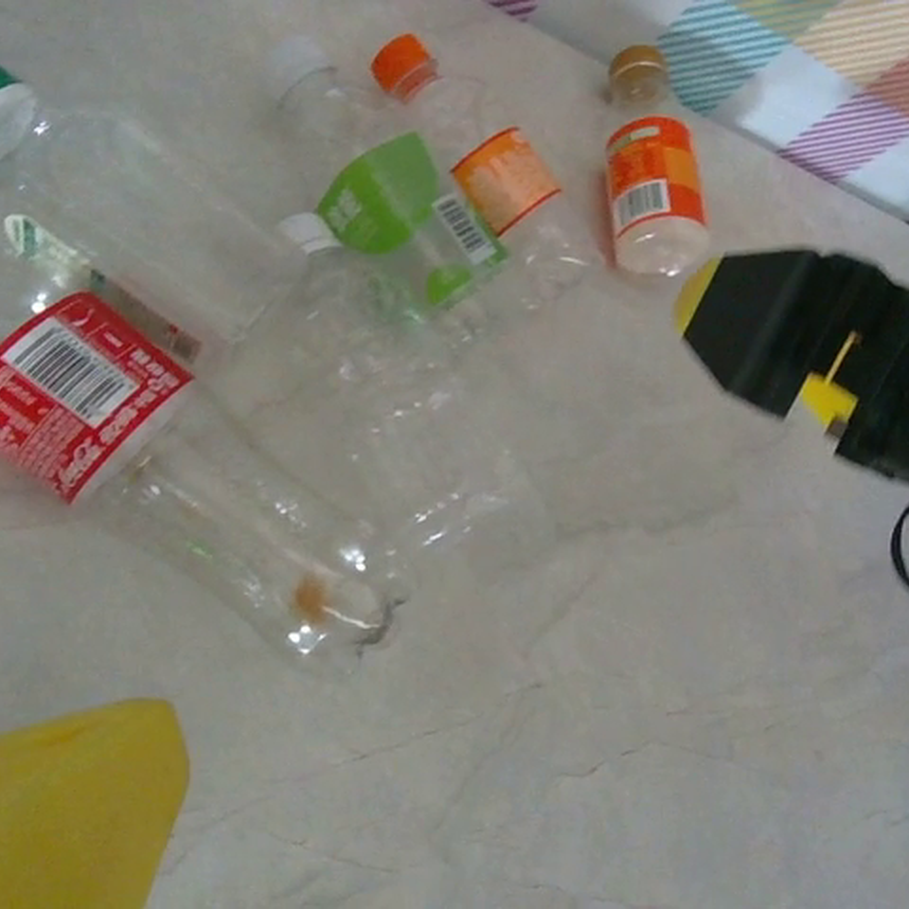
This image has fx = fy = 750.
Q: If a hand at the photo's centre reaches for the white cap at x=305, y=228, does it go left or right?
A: left
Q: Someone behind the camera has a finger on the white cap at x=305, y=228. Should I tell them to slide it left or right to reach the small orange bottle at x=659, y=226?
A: right
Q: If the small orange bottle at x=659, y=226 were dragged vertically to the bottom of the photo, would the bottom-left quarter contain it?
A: no
